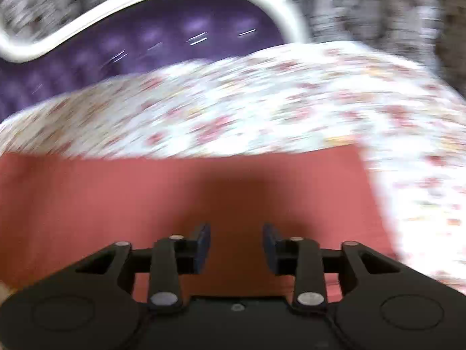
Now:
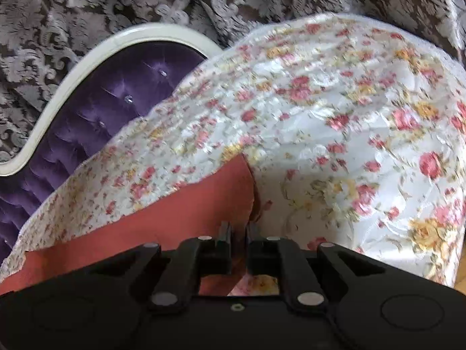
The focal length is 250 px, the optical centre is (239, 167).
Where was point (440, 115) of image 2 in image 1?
out of view
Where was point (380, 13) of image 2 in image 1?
[456, 87]
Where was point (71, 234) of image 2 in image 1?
[80, 148]
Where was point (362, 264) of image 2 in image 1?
on the gripper
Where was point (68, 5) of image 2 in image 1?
out of view
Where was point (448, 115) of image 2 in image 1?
out of view
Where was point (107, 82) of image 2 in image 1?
[184, 11]
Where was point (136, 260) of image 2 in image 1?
on the gripper
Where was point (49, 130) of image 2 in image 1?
[90, 29]
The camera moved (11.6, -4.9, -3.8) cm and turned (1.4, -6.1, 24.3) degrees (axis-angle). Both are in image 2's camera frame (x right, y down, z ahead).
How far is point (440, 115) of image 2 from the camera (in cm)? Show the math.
Match in image 1: out of view, so can't triangulate
Depth ≈ 16.6 cm
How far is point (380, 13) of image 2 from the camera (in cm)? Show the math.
Match in image 1: (456, 87)
Lens distortion: too large to triangulate
Depth ≈ 35.2 cm
